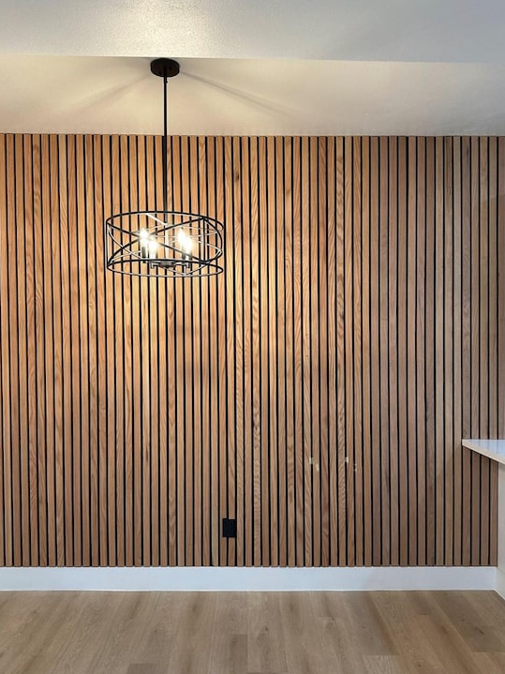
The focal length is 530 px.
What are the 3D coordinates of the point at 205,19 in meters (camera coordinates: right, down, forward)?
(-0.18, -1.21, 2.04)

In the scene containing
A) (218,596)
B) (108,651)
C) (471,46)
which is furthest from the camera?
(218,596)

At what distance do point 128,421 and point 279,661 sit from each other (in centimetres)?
165

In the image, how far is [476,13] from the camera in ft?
6.66

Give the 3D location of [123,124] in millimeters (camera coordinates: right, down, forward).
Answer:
(-791, -1301, 3271)

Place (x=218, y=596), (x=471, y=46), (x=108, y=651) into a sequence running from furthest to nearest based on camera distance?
(x=218, y=596), (x=108, y=651), (x=471, y=46)

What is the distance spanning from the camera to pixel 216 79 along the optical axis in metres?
2.70

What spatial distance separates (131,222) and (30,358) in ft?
3.61

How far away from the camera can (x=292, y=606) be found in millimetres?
3164

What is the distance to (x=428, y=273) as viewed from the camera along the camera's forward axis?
137 inches

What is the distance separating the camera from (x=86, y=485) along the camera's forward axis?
3.42m

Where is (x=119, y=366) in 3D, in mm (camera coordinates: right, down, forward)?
(-865, 190, 3440)

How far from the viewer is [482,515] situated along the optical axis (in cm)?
345

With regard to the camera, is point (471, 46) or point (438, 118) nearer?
point (471, 46)

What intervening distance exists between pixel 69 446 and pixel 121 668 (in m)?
1.38

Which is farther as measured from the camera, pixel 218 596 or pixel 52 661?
pixel 218 596

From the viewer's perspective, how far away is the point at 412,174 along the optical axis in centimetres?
348

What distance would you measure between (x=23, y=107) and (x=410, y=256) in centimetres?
250

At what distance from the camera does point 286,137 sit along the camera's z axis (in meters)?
3.47

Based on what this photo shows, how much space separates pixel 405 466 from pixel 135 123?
9.03ft

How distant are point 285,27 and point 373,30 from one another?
35cm

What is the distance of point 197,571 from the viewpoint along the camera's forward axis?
3395mm

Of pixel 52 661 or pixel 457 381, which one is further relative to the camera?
pixel 457 381
